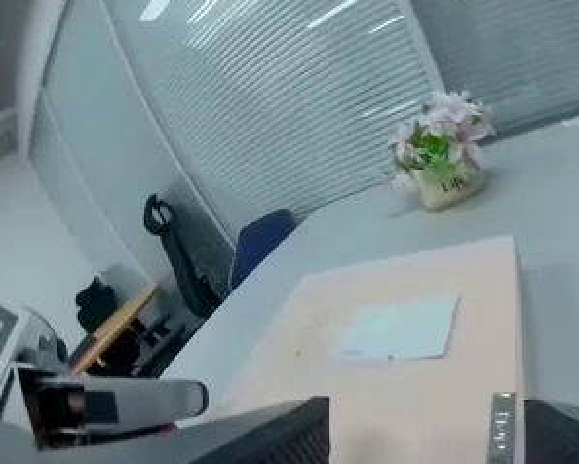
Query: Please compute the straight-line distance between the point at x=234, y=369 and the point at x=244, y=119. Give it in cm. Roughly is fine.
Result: around 86 cm
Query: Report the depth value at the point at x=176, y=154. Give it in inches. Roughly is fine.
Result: around 53 in
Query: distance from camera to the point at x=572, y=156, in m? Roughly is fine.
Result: around 0.32 m
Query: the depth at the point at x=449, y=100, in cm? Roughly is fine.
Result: around 36 cm
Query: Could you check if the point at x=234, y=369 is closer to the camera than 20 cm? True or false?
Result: false
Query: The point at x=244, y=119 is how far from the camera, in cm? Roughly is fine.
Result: around 106 cm
